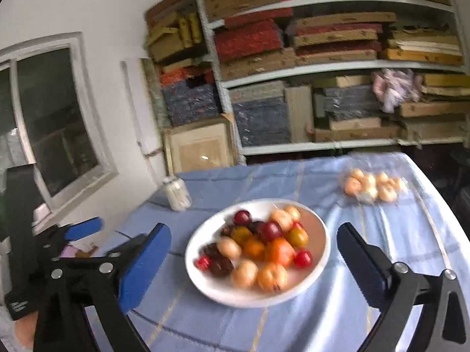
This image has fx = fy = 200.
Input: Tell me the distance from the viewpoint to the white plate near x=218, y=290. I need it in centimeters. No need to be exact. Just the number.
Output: 28
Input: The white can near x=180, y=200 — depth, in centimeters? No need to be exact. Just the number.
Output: 55
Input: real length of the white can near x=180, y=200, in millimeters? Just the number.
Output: 106
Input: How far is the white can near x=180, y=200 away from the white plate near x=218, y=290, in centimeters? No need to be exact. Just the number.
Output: 32
